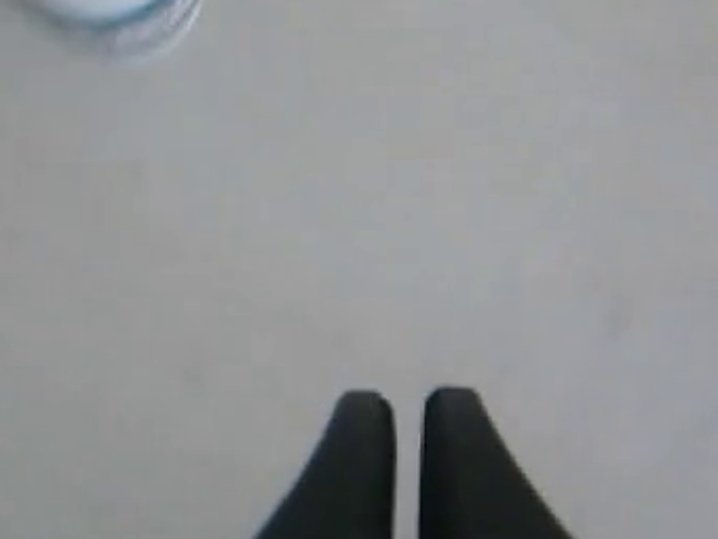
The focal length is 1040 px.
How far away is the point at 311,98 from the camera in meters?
0.256

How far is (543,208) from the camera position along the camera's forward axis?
263 mm

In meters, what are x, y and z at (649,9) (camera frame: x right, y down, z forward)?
(0.076, -0.068, 0.265)

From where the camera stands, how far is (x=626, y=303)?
0.869 ft

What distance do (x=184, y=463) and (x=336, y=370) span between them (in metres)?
0.041

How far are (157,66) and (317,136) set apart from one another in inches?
1.65

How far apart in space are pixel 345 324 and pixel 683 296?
0.288ft

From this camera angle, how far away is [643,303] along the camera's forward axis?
265 mm

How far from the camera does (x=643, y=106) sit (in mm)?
266

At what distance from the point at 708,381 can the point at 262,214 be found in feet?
0.398

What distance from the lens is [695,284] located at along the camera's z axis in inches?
10.51

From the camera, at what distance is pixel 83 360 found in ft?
0.823

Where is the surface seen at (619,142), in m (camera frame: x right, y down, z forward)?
(0.068, -0.033, 0.265)

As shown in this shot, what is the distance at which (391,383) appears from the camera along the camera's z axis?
0.258 meters

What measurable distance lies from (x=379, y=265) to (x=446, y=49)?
57mm

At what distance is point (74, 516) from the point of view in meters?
0.250

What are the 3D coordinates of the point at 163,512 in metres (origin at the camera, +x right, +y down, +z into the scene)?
(-0.045, 0.056, 0.252)

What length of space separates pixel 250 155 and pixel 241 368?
52 millimetres
